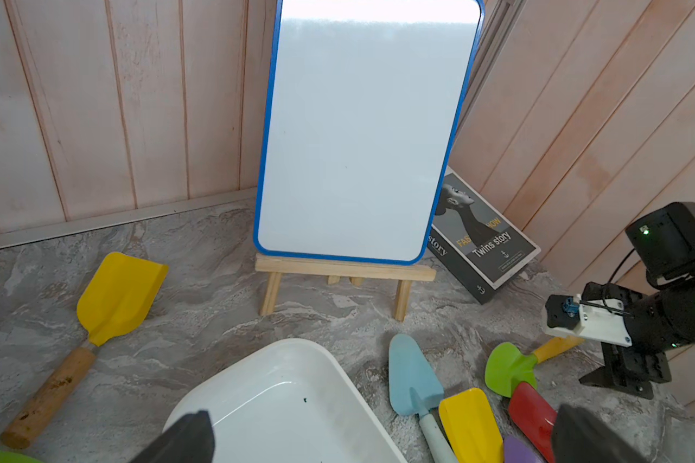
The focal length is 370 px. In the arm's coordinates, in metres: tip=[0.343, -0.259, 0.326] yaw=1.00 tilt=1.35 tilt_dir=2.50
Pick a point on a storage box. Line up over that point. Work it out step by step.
Storage box: pixel (233, 379)
Where the gripper would land: below the image
Offset right in the image ≈ -0.065 m
Offset up in the image ≈ 0.127 m
Image right, in the arm's axes = (cos(yaw), sin(yaw)) = (cos(1.00), sin(1.00)) = (0.540, 0.841)
Image up, in the arm's axes = (-sin(yaw), cos(yaw)) = (-0.841, 0.540)
Move = offset right × image right + offset up × image up = -0.065 × (0.540, 0.841) + 0.127 × (-0.841, 0.540) = (-0.142, 0.014) m
Target = tip + move = (0.343, -0.259) + (-0.142, 0.014) = (0.201, -0.245) m
Distance to move = √((-0.142)² + 0.014²) = 0.143 m
Lined up before the move (within 0.02 m)? 0.143 ≥ 0.02, so no
